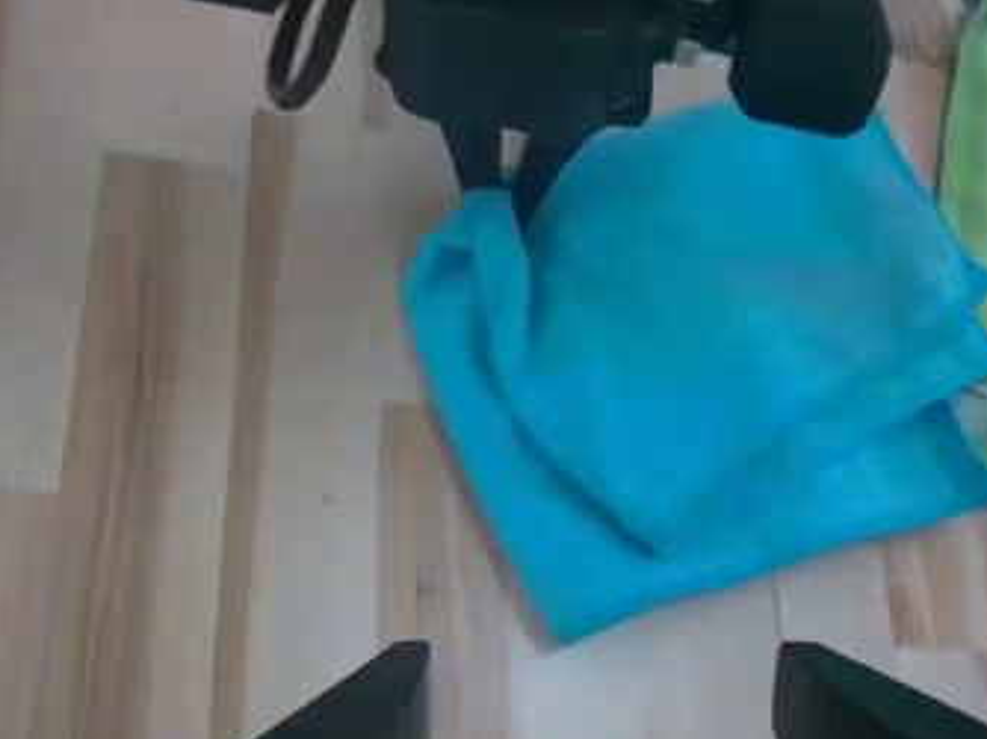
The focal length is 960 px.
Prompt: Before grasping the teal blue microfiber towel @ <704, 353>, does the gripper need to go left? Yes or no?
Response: no

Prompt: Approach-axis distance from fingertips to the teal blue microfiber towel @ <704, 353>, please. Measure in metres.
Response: 0.222 metres forward.

